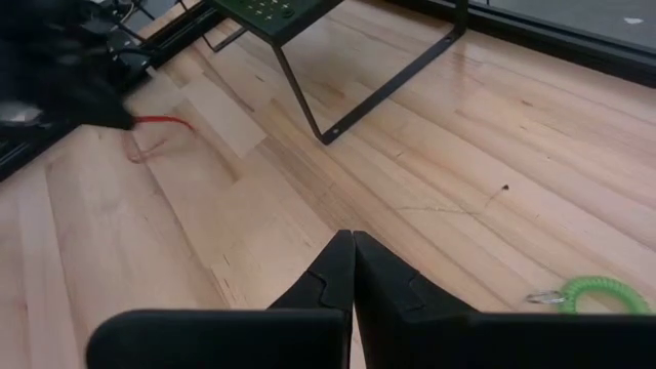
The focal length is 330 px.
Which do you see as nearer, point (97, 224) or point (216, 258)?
point (216, 258)

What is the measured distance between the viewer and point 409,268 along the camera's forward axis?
77mm

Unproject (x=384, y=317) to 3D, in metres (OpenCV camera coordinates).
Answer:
(0.012, 0.027, 0.069)

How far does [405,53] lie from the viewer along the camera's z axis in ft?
1.281

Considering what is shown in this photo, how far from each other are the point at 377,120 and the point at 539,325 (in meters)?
0.326

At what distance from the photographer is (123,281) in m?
0.334

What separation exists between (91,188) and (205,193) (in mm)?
189

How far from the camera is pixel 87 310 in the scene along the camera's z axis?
0.328 metres

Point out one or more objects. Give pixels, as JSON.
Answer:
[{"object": "green coiled cord", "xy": [601, 293]}]

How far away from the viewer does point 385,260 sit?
8.1 centimetres

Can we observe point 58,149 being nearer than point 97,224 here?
No

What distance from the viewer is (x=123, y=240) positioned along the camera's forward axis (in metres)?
0.365

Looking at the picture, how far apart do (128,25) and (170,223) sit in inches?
19.89

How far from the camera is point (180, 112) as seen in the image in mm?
465

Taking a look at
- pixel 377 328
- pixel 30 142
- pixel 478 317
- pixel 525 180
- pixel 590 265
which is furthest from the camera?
pixel 30 142

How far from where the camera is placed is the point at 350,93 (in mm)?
382

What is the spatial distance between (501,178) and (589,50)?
152 mm

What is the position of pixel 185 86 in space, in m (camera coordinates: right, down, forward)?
(-0.212, -0.151, 0.499)
